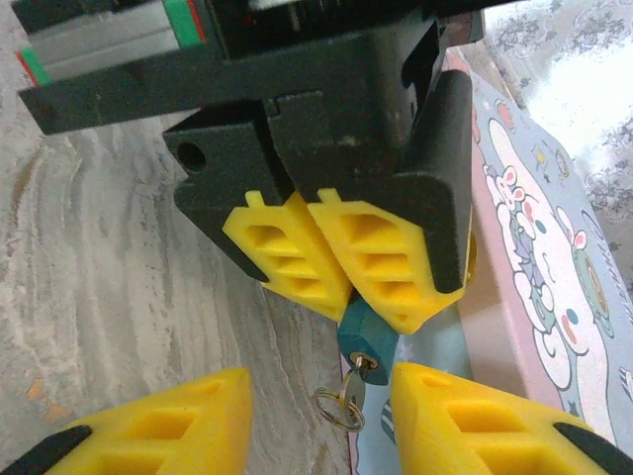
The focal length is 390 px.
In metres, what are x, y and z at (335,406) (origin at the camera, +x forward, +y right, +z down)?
(0.149, 0.007, 0.065)

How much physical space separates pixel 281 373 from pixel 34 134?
4.37 inches

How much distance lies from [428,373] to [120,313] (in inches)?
3.46

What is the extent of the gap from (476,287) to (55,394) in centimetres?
11.6

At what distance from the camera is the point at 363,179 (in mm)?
68

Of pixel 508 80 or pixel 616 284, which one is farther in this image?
pixel 508 80

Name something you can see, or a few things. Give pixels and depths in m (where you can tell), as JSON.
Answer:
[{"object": "key", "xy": [353, 381]}, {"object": "small teal padlock", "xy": [364, 336], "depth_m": 0.097}]

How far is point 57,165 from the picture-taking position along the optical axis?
4.60 inches

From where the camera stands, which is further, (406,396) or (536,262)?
(536,262)

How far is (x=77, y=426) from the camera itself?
0.066 meters

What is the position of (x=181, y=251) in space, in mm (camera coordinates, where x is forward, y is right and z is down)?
(132, -47, 5)

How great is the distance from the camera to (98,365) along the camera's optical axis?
105mm

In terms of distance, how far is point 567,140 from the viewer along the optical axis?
0.470 meters

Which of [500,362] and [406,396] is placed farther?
[500,362]

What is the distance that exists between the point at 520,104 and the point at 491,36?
0.099 meters

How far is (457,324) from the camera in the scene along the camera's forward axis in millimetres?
115

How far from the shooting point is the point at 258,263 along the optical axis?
10.1cm

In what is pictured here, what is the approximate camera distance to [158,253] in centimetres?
12.7
